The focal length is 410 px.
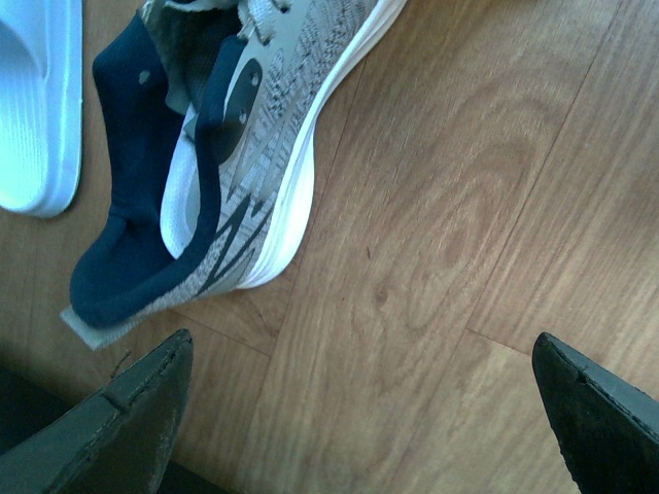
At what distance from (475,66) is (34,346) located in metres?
0.391

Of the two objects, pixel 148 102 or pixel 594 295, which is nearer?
pixel 148 102

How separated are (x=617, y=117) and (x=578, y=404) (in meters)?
0.170

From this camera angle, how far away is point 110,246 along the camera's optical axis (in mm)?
170

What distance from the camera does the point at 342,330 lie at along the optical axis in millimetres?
260

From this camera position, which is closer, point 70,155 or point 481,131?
point 481,131

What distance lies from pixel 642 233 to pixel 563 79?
86 millimetres

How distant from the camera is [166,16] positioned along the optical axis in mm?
146

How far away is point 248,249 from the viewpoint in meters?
0.194

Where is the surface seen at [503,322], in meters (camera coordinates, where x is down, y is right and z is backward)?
(0.040, 0.098, -0.232)

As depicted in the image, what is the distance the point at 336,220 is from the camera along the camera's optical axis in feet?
0.801

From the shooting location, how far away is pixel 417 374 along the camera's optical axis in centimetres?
25.3

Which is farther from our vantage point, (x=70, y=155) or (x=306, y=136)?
(x=70, y=155)

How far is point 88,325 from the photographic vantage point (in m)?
0.156

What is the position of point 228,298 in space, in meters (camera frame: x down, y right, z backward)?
(0.032, -0.069, -0.278)

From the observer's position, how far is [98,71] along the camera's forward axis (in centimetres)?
13.7

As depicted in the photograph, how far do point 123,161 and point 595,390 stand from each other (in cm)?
17.3
